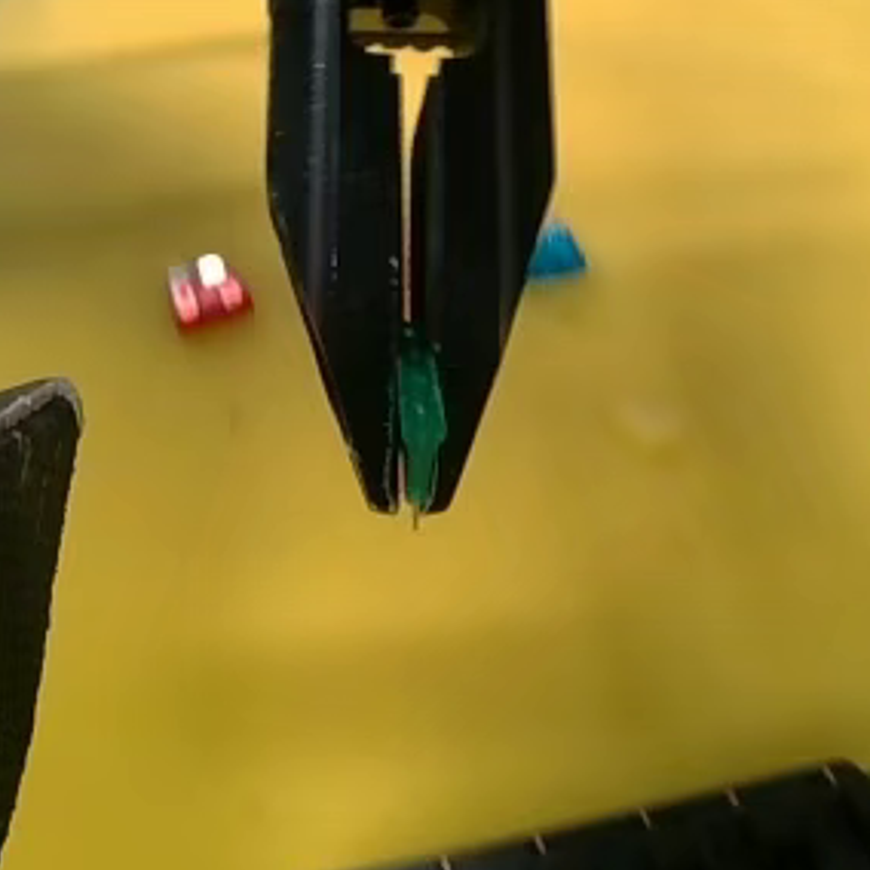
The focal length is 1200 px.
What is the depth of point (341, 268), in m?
0.136
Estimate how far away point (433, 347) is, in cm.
13.5
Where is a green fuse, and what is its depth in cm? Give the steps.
Position in the image: (421, 405)
Opposite edges: (422, 338), (422, 513)
Size in the image = 513 − 338 = 175 px
Physical size ≈ 1.9 cm
Depth = focal length × physical size / size in the image = 1200 × 1.9 / 175 = 13.0 cm
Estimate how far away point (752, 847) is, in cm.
16.7
